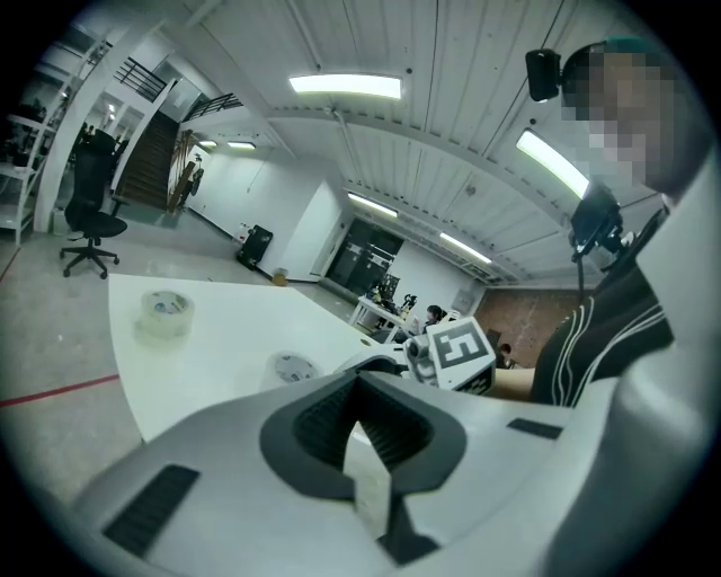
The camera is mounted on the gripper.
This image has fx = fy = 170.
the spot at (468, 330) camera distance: 0.15 m.
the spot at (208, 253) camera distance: 2.14 m.
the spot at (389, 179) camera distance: 2.45 m.
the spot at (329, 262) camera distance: 4.06 m.
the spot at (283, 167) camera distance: 2.63 m.
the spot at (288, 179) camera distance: 2.60 m.
